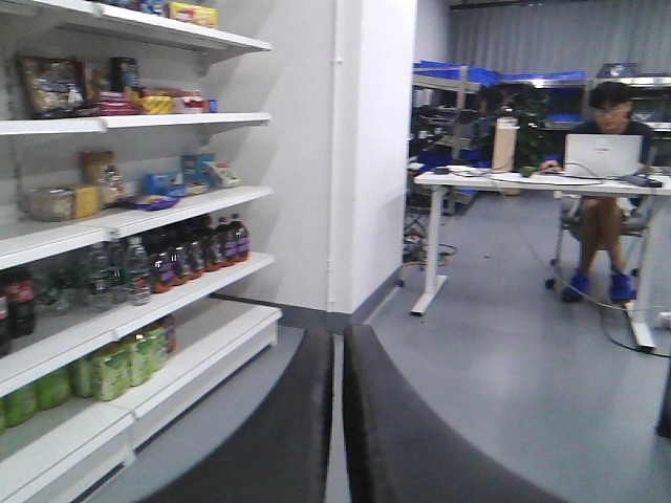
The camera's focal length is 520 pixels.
Prompt: i need the depth for the white desk at [524, 183]
Use m. Leave out the unit.
Response: 2.5

Prompt: For the surface at [26, 48] and the seated person at [610, 102], which is farther from the camera?
Response: seated person at [610, 102]

Prompt: Distance, the white desk at [524, 183] to the surface at [327, 308], in m? Leave out the unit.
Response: 1.1

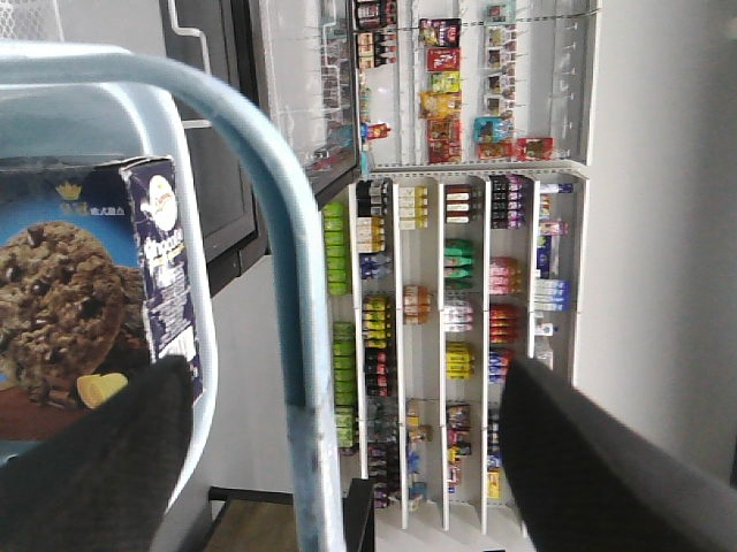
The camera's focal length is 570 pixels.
Prompt: i need the depth for the blue basket at [276, 173]
Use m. Leave out the unit.
Response: 0.1

Prompt: For the surface at [297, 271] and the cookies at [70, 289], which is farther from the camera?
Response: cookies at [70, 289]

Prompt: Distance, the surface at [297, 271] to the surface at [35, 397], in m? Leave out the unit.
Response: 0.2

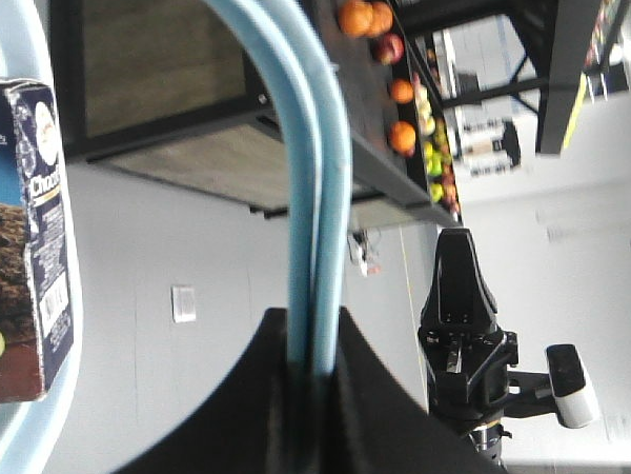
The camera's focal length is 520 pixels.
Prompt: i need the depth for the surface at [210, 53]
Use m. Leave out the unit.
Response: 1.1

Prompt: For the surface at [289, 458] and the surface at [94, 244], which is farther from the camera?
Response: surface at [94, 244]

Prompt: Distance, the surface at [124, 30] to the cookies at [26, 247], in m? Leave out the unit.
Response: 1.1

